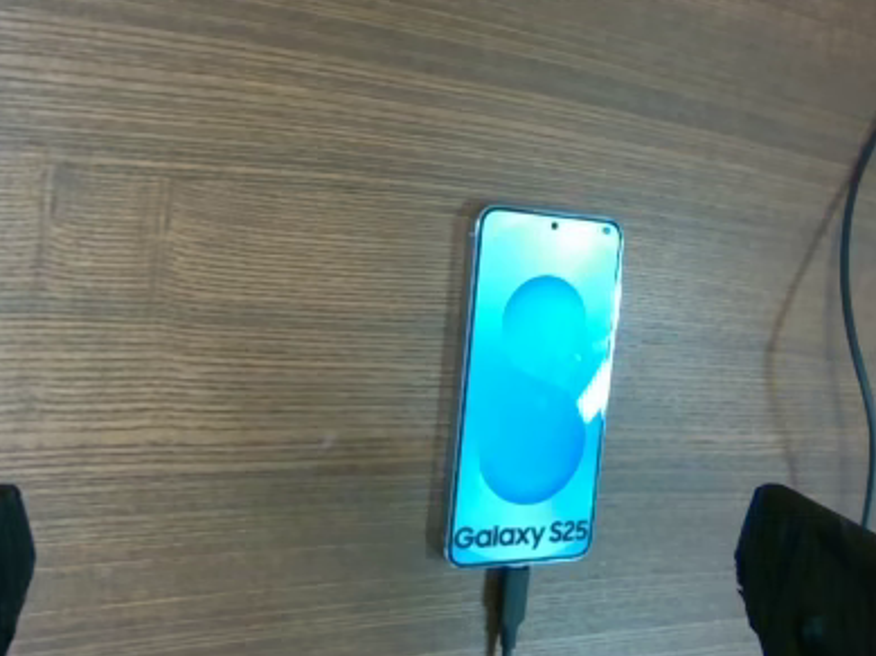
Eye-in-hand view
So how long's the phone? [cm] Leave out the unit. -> 15
